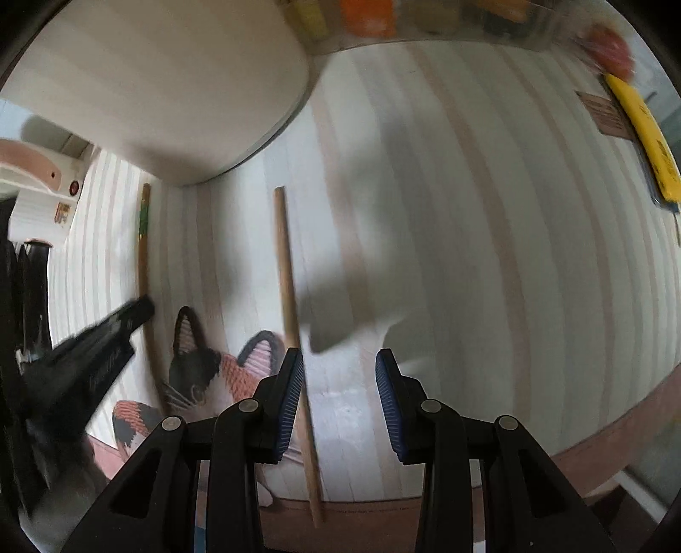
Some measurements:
the cat-shaped knitted mat at column 200, row 374 camera distance - 140 millimeters
depth separation pixel column 484, row 290 to pixel column 323, row 173 - 21 millimeters
spatial distance the cat-shaped knitted mat at column 200, row 374 to the striped tablecloth at column 490, row 213 - 184 millimeters
lens-to-striped tablecloth at column 490, row 213 distance - 107 millimeters
d_depth(pixel column 130, row 344, pixel column 419, row 291) - 28 millimeters
which farther pixel column 153, row 333 vs pixel column 337, row 425 - Pixel column 153, row 333
